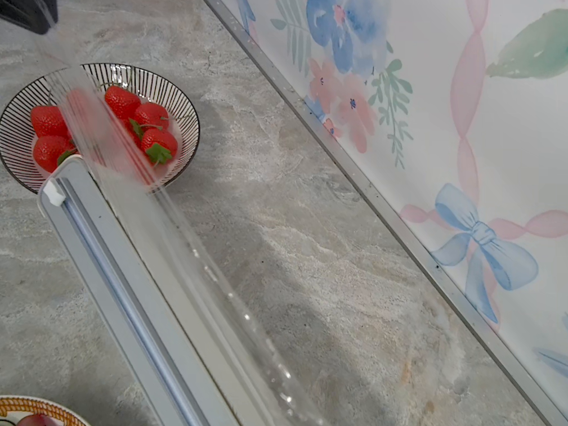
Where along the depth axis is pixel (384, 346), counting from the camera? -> 410 millimetres.
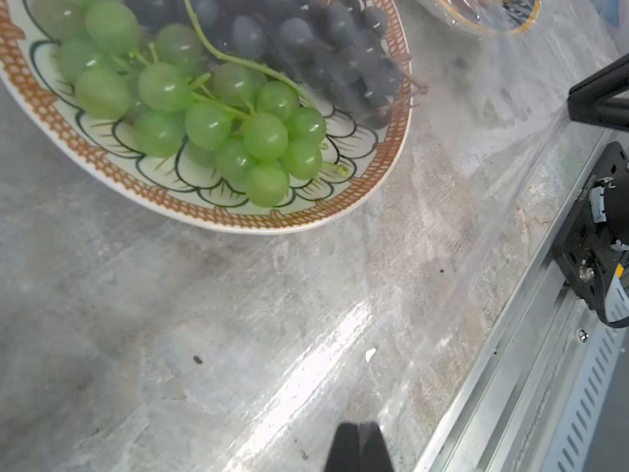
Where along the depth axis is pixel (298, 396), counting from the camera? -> 205 millimetres.
